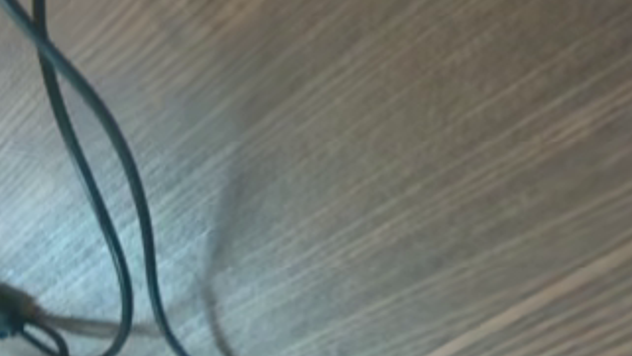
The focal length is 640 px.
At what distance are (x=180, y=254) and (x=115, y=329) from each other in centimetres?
4.6

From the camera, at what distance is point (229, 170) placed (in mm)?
214

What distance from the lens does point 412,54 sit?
0.190 m

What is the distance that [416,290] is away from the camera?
0.203 m

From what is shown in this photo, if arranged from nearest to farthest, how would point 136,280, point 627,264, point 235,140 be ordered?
point 627,264
point 235,140
point 136,280

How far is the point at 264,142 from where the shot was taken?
0.208 m

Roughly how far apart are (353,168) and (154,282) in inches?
3.43

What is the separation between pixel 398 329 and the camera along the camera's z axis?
0.207 metres

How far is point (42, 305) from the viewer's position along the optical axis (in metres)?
0.249

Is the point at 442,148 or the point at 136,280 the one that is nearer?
the point at 442,148

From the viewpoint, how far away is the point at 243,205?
21.5cm

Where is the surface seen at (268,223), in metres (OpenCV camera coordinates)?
(-0.016, 0.016, 0.213)

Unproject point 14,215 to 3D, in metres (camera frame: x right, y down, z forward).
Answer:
(-0.118, 0.015, 0.244)

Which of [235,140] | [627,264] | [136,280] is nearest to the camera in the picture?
[627,264]

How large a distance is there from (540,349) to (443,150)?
0.224ft

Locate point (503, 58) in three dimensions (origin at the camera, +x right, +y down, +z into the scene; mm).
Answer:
(51, -33, 183)

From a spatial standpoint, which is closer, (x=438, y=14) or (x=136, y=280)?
(x=438, y=14)

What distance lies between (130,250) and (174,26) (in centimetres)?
8.2

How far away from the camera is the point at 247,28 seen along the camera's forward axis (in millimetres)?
203

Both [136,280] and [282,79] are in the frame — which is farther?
[136,280]

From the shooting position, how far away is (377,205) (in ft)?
0.660

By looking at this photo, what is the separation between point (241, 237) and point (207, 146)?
0.107 feet

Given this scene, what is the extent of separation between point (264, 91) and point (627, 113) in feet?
0.340
